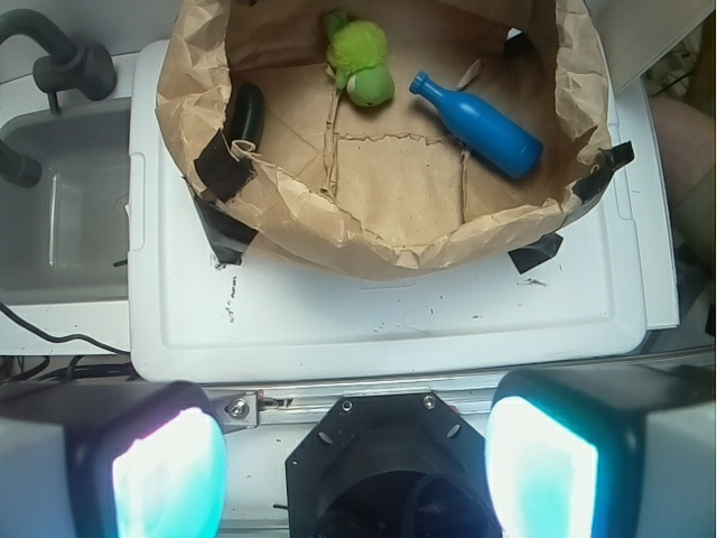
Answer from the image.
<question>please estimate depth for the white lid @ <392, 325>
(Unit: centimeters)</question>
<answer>28.8</answer>
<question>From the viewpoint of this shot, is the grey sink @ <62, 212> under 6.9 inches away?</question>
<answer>No</answer>
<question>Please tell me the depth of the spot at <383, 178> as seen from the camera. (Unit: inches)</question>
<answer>11.7</answer>
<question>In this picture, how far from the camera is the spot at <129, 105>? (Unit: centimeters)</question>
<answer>32.7</answer>
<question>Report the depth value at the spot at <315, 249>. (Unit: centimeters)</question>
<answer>18.3</answer>
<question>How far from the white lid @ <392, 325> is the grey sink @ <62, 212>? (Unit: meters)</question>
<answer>0.372</answer>
